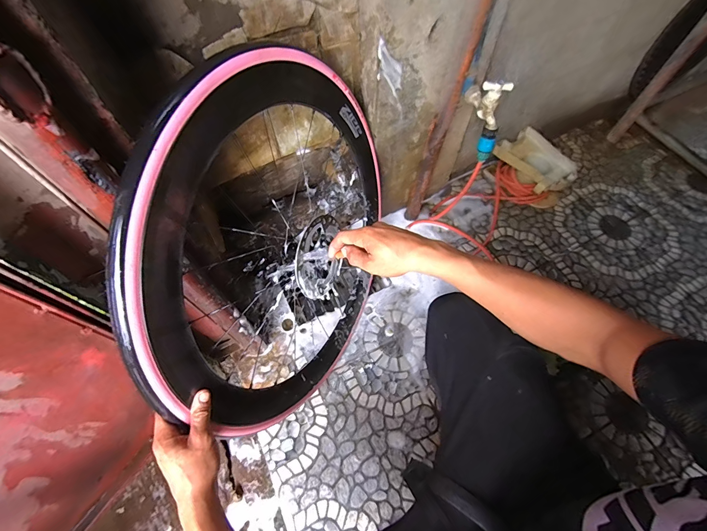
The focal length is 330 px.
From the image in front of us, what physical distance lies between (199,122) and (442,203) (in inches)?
33.63

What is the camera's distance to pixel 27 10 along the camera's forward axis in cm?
25.6

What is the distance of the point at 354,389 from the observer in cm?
81.6

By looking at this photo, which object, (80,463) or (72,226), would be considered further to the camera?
(80,463)

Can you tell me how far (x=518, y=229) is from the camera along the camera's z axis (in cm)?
105.0

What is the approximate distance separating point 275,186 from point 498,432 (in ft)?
2.300

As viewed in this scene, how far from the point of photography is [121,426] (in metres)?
0.627

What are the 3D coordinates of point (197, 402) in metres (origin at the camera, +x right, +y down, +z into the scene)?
(-0.211, 0.185, 0.447)

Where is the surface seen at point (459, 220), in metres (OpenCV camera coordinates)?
(0.347, -0.147, 1.076)

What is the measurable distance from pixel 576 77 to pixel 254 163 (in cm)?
105.3

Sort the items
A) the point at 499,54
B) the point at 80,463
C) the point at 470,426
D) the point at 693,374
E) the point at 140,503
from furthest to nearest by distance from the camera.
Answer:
the point at 499,54, the point at 140,503, the point at 80,463, the point at 470,426, the point at 693,374

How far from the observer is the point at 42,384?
1.428 ft

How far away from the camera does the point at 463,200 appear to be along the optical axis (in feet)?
3.626

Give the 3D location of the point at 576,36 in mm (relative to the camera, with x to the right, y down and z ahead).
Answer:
(624, -639, 925)

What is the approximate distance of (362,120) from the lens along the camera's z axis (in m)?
0.715

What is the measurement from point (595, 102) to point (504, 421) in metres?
1.299

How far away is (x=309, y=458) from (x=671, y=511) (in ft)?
2.183

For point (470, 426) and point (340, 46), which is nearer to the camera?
point (470, 426)

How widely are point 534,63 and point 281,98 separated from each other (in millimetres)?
801

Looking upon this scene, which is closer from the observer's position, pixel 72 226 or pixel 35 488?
pixel 72 226

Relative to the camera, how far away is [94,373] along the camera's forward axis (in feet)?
1.664

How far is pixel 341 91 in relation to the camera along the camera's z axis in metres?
0.625

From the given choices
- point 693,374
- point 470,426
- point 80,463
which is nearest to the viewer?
point 693,374
